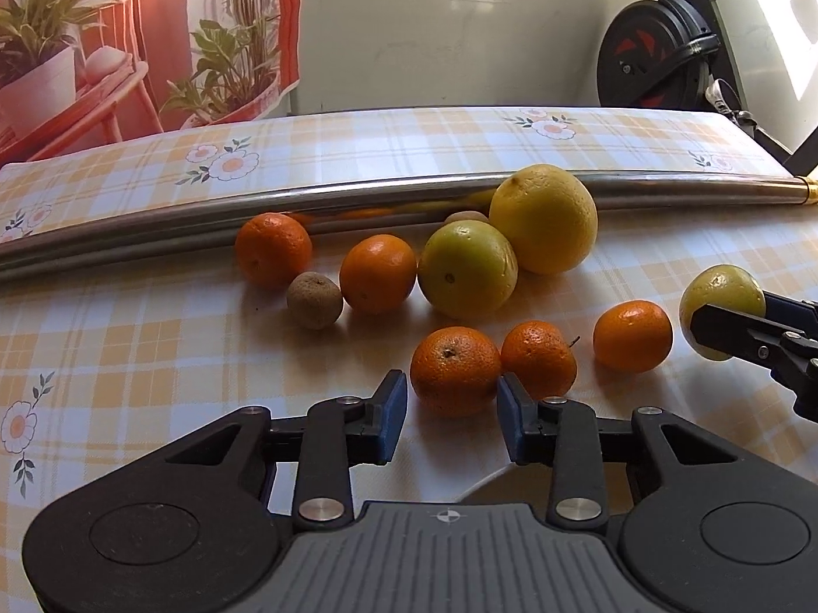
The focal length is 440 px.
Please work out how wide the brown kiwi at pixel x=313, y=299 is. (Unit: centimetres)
about 2.6 cm
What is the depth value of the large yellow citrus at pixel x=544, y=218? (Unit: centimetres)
about 20.2 cm
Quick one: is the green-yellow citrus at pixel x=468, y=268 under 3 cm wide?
nope
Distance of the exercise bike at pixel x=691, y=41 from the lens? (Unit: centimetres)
about 83.7 cm
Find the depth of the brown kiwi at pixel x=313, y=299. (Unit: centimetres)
about 18.6 cm
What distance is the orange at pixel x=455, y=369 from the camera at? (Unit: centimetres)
about 16.2 cm
